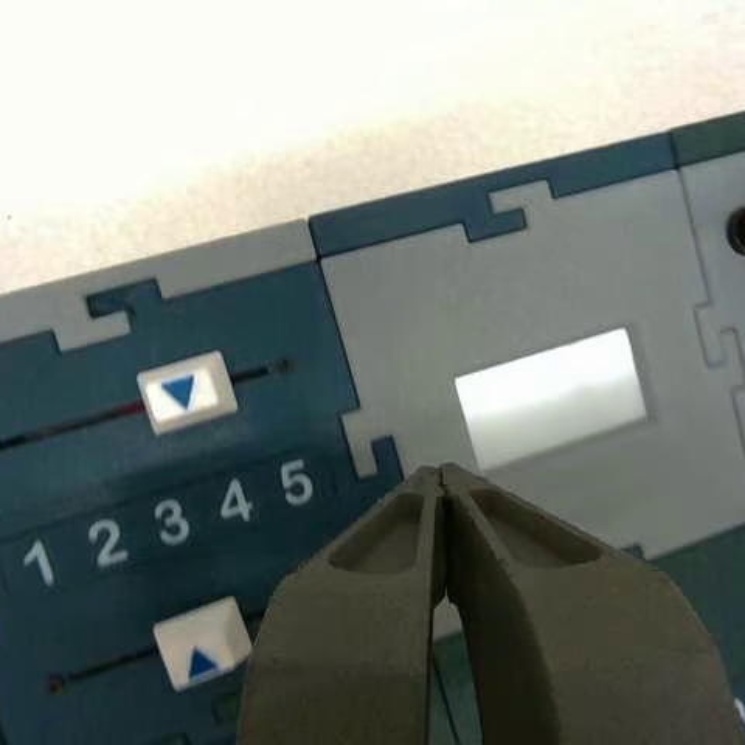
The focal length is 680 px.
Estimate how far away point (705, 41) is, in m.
0.271
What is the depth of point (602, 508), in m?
0.177
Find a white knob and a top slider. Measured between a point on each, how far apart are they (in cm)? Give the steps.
White knob: pixel (200, 640), depth ≈ 14.5 cm
Top slider: pixel (188, 393), depth ≈ 14.3 cm
Offset in the image plane ≈ 5.4 cm
Depth offset = 14.5 - 14.3 = 0.2 cm
Distance = sqrt(offset in the image plane^2 + depth offset^2) = sqrt(5.4^2 + 0.2^2) = 5.4 cm
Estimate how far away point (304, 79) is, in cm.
24.2
